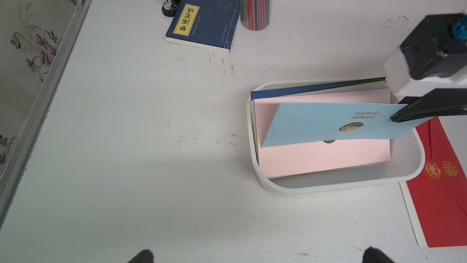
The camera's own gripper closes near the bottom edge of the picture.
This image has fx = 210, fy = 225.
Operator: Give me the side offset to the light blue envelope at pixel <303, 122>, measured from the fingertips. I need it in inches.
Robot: To be in line with the light blue envelope at pixel <303, 122>, the fingertips should slide 1.8 in right.
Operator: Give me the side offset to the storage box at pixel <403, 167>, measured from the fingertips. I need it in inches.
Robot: To be in line with the storage box at pixel <403, 167>, the fingertips should slide 8.2 in right.
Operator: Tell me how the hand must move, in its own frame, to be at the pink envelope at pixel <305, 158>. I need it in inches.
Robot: In the end effector's own frame, reaching the pink envelope at pixel <305, 158> takes a move of 2.4 in right, 2.8 in down and 7.8 in forward.
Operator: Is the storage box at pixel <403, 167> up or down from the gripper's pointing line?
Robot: In the gripper's own frame, the vertical direction toward the storage box at pixel <403, 167> is down.
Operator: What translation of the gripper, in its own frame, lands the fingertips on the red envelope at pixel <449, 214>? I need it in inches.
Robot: Measured from the fingertips in the tool frame, the red envelope at pixel <449, 214> lies 11.3 in right, 6.1 in down and 7.1 in forward.
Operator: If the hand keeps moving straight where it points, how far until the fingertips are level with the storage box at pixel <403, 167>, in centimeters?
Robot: Moving straight along its axis, the tool tip reaches the level of the storage box at pixel <403, 167> after 19.9 cm.
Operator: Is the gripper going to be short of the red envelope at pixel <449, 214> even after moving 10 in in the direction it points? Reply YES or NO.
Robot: NO
